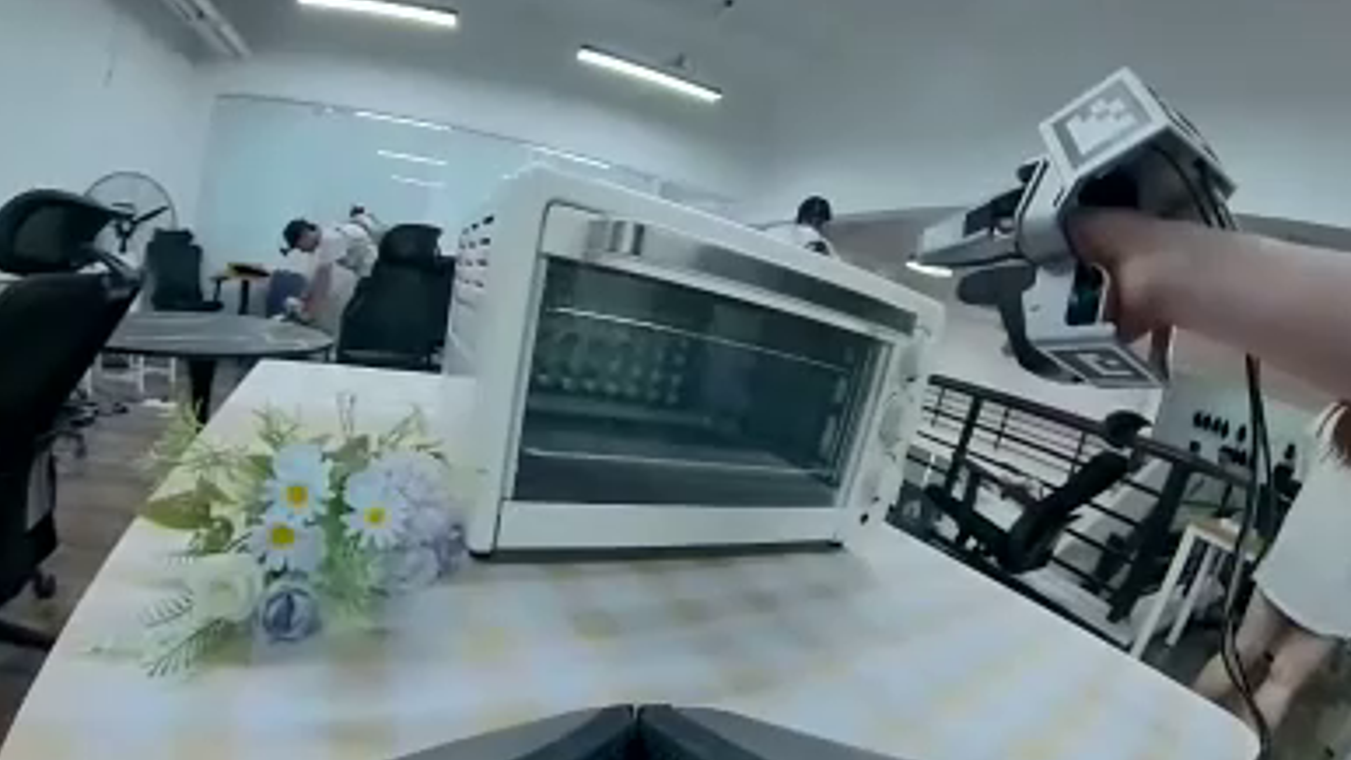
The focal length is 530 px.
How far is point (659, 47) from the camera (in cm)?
434.7
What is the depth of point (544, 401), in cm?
35.8
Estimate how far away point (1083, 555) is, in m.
2.805
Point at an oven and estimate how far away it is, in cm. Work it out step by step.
Location: (684, 404)
Edge pixels: (670, 550), (726, 222)
Apparent size = √((726 − 670)² + (550 − 222)²) = 333 px
Actual size ≈ 26.3 cm
Distance = focal length × actual size ÷ apparent size = 530 × 26.3 ÷ 333 = 41.9 cm
